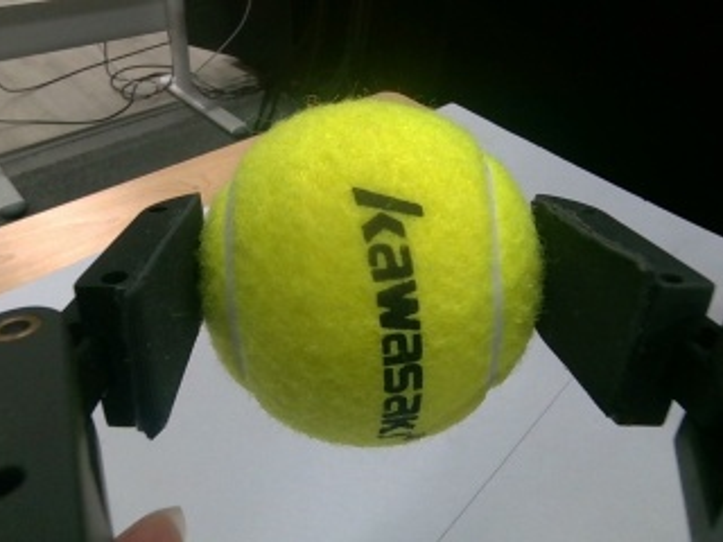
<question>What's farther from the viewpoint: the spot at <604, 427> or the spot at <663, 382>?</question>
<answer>the spot at <604, 427></answer>
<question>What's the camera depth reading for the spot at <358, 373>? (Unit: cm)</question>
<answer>around 6.6 cm</answer>
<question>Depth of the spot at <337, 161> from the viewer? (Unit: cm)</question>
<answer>around 6.5 cm</answer>
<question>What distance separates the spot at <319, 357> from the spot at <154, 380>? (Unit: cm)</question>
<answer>around 2.9 cm</answer>
